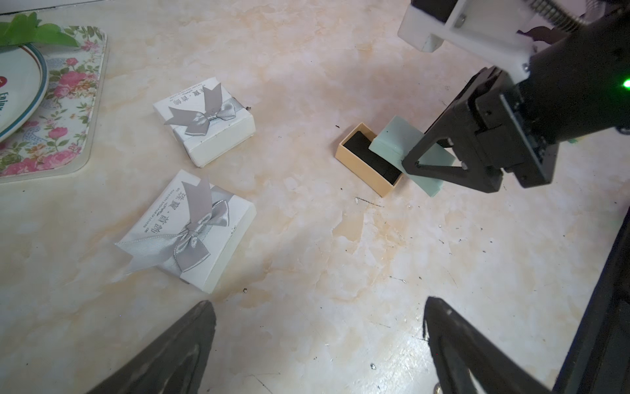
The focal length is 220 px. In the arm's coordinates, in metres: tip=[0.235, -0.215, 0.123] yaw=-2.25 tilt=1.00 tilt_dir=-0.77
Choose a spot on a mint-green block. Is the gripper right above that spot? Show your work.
Mint-green block: at (399, 137)
Where the gripper would land: (299, 319)
Error right in the image: about 0.097 m
Error up in the image: about 0.159 m
Image right, in the arm's axes = (cos(yaw), sin(yaw)) = (cos(-2.25), sin(-2.25)) = (-0.628, -0.778)
Image up, in the arm's axes = (-sin(yaw), cos(yaw)) = (0.778, -0.628)
Move = error right * image right + error up * image up = 0.097 * (-0.628, -0.778) + 0.159 * (0.778, -0.628) = (0.063, -0.175) m
Goal = tip + move = (0.235, -0.215) + (0.063, -0.175) = (0.298, -0.390) m
Distance to move = sqrt(0.063^2 + (-0.175)^2) = 0.186 m
Lined up (within 0.02 m)? 0.186 >= 0.02, so no
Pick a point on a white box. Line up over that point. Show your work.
White box: at (228, 133)
Where the gripper would land: (299, 319)
Error right in the image: about -0.085 m
Error up in the image: about 0.160 m
Image right, in the arm's axes = (cos(yaw), sin(yaw)) = (cos(-2.25), sin(-2.25)) = (-0.628, -0.778)
Image up, in the arm's axes = (-sin(yaw), cos(yaw)) = (0.778, -0.628)
Move = error right * image right + error up * image up = -0.085 * (-0.628, -0.778) + 0.160 * (0.778, -0.628) = (0.178, -0.034) m
Goal = tip + move = (0.235, -0.215) + (0.178, -0.034) = (0.413, -0.249) m
Distance to move = sqrt(0.178^2 + (-0.034)^2) = 0.181 m
Already lined up (within 0.02 m)? 0.181 >= 0.02, so no
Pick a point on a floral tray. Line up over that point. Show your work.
Floral tray: at (60, 156)
Where the gripper would land: (299, 319)
Error right in the image: about -0.246 m
Error up in the image: about 0.131 m
Image right, in the arm's axes = (cos(yaw), sin(yaw)) = (cos(-2.25), sin(-2.25)) = (-0.628, -0.778)
Image up, in the arm's axes = (-sin(yaw), cos(yaw)) = (0.778, -0.628)
Move = error right * image right + error up * image up = -0.246 * (-0.628, -0.778) + 0.131 * (0.778, -0.628) = (0.256, 0.109) m
Goal = tip + move = (0.235, -0.215) + (0.256, 0.109) = (0.491, -0.106) m
Distance to move = sqrt(0.256^2 + 0.109^2) = 0.278 m
Already lined up (within 0.02 m)? 0.278 >= 0.02, so no
